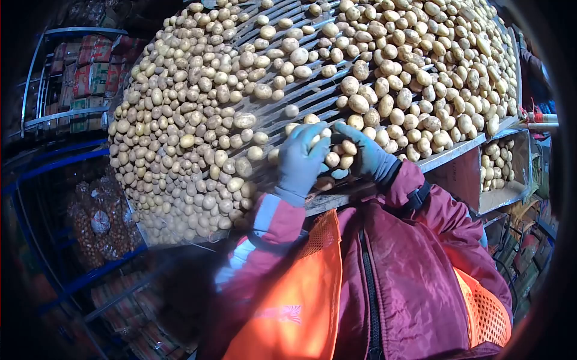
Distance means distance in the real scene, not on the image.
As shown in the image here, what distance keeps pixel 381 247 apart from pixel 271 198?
0.196 m

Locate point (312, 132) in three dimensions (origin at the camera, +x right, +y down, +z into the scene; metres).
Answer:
(0.054, -0.075, 0.322)

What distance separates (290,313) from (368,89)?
485mm

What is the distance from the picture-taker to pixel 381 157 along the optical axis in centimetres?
32.7

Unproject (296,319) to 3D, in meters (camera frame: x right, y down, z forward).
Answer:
(0.015, 0.157, 0.153)

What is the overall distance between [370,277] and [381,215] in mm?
130

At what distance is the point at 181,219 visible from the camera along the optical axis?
0.661 meters

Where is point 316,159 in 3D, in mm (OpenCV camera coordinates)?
(61, -26, 322)

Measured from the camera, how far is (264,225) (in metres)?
0.316

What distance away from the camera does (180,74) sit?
0.482m

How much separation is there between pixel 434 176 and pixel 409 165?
0.798m

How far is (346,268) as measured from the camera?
185 mm

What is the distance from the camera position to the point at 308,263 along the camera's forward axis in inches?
9.43

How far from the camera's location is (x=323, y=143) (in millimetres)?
336

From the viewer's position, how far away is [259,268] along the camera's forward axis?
31.5 cm

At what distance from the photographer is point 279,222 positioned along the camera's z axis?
0.309 meters

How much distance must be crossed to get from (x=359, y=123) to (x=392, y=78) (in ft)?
0.537
